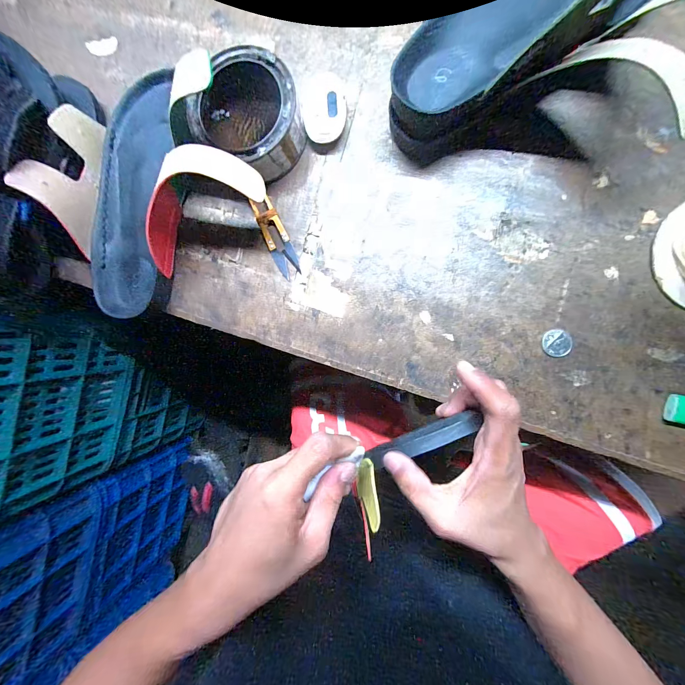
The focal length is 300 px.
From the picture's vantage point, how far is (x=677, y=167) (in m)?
0.251

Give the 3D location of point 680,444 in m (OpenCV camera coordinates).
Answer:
(0.292, 0.088, 0.255)

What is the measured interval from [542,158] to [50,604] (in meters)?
0.990

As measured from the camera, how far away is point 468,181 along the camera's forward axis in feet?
0.921

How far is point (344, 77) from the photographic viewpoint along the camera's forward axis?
0.969 ft

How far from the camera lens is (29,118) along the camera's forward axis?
0.272 m

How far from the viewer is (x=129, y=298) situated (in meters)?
0.326

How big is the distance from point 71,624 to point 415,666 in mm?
713

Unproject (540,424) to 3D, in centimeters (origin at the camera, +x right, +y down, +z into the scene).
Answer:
(18.2, 7.5, 27.2)

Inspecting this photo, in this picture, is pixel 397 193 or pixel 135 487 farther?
pixel 135 487

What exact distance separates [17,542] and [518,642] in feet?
2.261

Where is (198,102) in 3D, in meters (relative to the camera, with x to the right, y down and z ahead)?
(-0.135, -0.225, 0.277)

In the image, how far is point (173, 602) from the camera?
0.223m

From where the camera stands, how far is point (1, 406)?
401mm

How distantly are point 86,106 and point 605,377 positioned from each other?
58.5 centimetres

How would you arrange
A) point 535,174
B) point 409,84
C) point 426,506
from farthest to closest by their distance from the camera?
1. point 535,174
2. point 409,84
3. point 426,506

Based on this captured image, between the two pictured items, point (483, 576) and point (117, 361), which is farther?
point (117, 361)

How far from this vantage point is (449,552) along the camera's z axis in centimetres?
31.1

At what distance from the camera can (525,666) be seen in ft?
0.834

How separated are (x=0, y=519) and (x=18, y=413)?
0.526 feet

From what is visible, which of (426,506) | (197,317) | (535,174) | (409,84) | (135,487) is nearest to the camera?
(426,506)

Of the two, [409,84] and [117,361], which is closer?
[409,84]

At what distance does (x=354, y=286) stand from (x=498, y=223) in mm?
147
